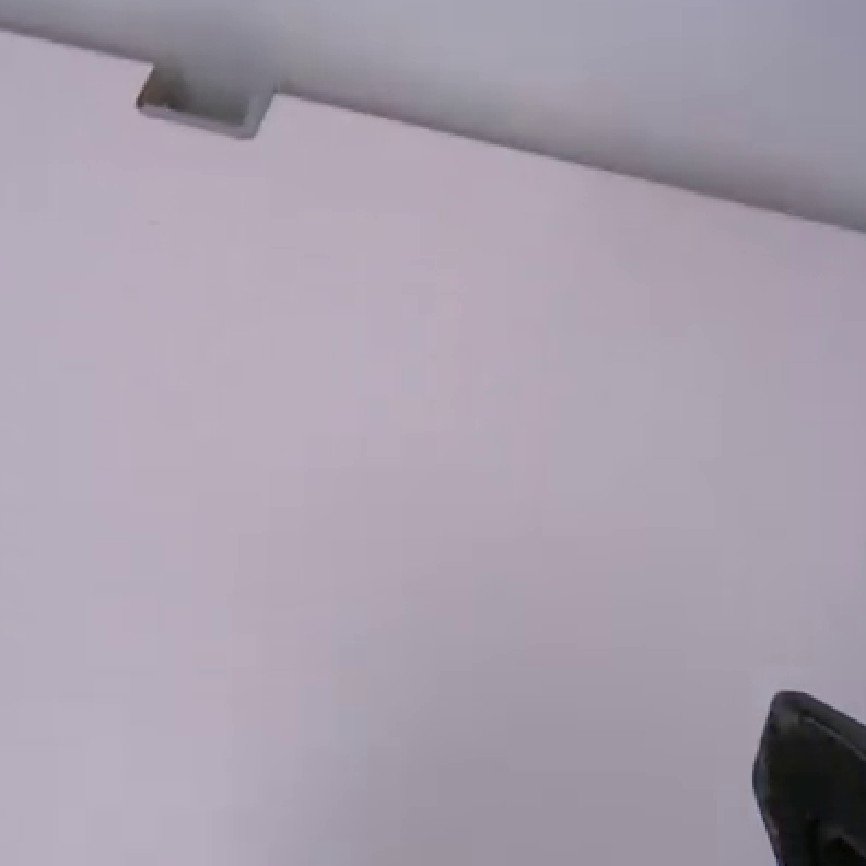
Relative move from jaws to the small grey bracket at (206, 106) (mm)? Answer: left by 68, up by 32, forward by 394
